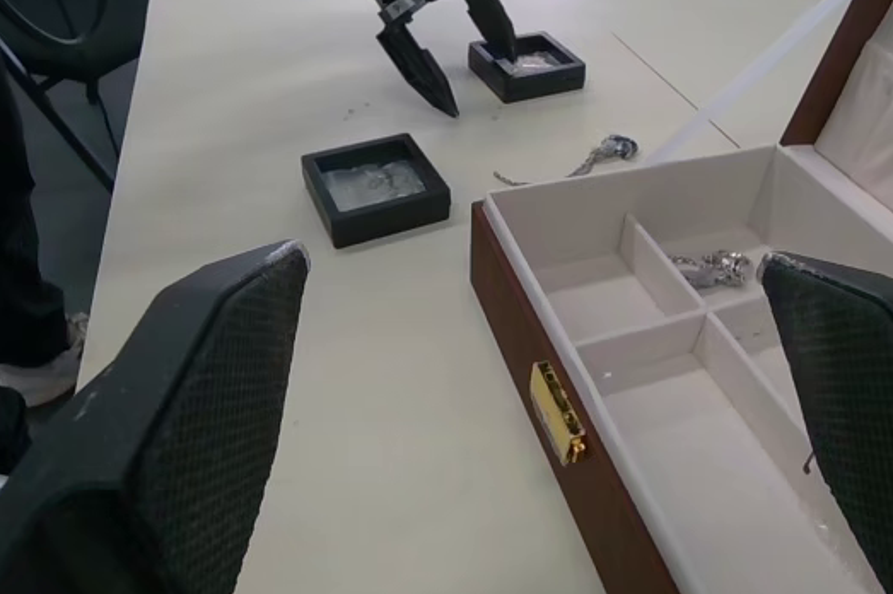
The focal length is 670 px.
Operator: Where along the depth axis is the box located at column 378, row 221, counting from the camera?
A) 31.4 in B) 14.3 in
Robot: B)
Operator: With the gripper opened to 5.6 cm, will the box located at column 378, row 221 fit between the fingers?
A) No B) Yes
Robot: A)
